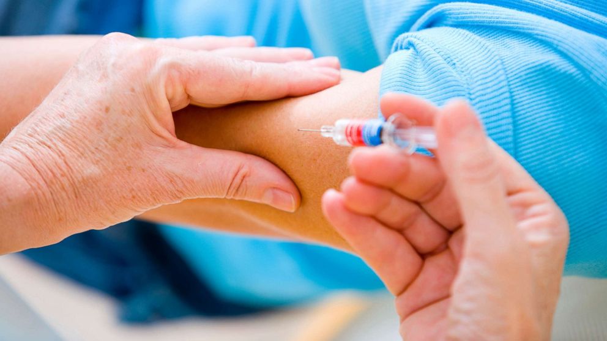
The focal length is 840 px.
<question>I need the width of the syringe located at (379, 132).</question>
<answer>1.3cm</answer>
<question>How far does the syringe located at (379, 132) lie from the point of view of this shot?</question>
<answer>41.5cm</answer>
